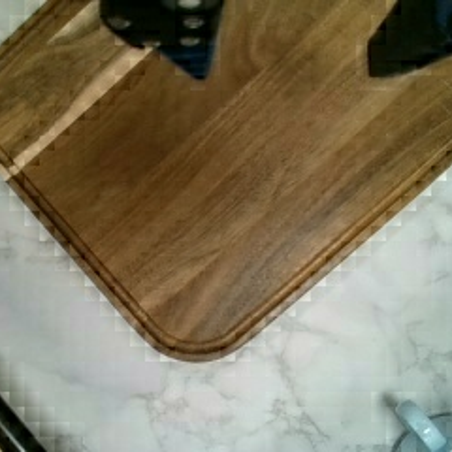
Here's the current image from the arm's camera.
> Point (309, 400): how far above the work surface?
Approximately 0.0 cm
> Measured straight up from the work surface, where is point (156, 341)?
Approximately 1.7 cm
